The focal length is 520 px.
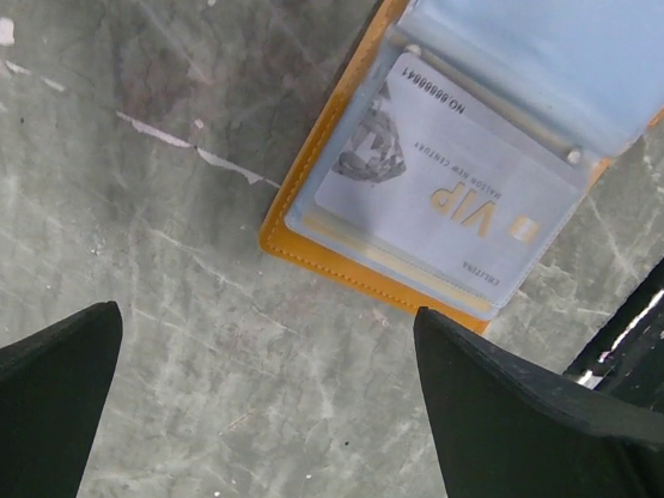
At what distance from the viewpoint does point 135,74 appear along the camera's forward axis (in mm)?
154

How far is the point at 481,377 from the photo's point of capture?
0.331ft

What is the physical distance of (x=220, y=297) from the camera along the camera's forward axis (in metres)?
0.194

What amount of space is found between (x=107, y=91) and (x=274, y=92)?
5.2cm

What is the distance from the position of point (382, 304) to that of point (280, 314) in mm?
41

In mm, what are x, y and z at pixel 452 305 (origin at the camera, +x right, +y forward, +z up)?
(46, 204, -22)

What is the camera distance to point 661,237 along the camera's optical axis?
222mm

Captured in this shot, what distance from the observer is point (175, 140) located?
165mm

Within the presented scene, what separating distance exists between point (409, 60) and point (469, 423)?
105 millimetres

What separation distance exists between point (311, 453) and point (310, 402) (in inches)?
1.22

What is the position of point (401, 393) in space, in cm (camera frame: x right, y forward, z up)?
(3.1, 23.4, -6.4)

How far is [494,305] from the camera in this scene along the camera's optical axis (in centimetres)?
20.5

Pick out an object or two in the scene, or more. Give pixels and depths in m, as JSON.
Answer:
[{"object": "pale VIP card", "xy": [432, 186], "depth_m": 0.177}]

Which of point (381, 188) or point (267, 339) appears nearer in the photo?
point (381, 188)

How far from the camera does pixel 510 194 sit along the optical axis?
0.185 metres

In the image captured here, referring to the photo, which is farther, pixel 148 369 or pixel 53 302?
pixel 148 369

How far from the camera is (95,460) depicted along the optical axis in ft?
0.714

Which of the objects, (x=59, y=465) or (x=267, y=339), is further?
(x=267, y=339)
